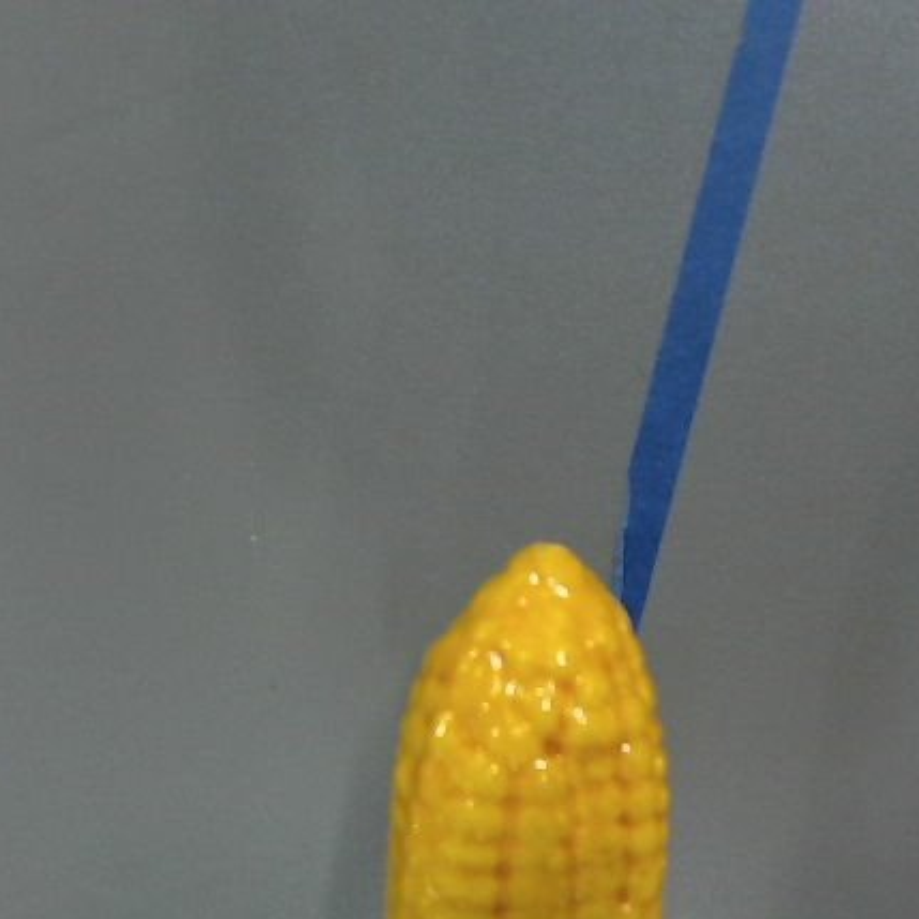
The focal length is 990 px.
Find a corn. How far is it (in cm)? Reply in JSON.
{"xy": [530, 836], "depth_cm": 13.4}
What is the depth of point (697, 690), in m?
0.208
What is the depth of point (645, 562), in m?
0.206
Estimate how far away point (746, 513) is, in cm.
20.3
